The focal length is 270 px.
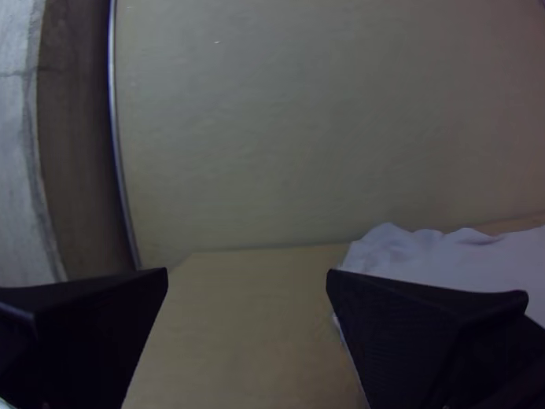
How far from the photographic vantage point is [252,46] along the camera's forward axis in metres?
0.51

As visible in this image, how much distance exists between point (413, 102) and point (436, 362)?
59.8cm

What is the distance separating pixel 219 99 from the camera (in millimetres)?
539

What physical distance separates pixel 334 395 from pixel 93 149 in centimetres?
65.6

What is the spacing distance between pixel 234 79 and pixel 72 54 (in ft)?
1.31

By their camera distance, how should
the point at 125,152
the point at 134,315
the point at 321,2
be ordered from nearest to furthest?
the point at 134,315
the point at 321,2
the point at 125,152

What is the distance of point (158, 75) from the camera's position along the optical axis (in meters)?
0.53

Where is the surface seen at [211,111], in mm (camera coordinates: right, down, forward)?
(-128, -199, 545)

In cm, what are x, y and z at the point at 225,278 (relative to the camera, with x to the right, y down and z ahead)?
(-7.2, 11.5, 41.1)

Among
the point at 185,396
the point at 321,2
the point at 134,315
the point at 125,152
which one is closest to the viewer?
the point at 134,315

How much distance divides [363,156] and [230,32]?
0.39 meters

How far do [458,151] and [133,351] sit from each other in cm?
68.5

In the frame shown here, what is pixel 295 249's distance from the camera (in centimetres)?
49.5

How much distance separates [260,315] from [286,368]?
0.10 metres

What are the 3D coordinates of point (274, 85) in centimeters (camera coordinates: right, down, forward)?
(0.9, -24.7, 52.7)

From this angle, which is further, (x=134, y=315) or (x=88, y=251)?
(x=88, y=251)

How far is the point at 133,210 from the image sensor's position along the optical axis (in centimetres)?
60.5

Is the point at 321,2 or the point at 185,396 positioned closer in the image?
the point at 185,396

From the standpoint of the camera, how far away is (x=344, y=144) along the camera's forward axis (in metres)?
0.54

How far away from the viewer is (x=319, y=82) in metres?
0.52

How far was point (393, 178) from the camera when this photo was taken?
54.9 centimetres

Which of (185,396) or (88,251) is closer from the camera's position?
(185,396)

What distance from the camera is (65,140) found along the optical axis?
44.4 centimetres
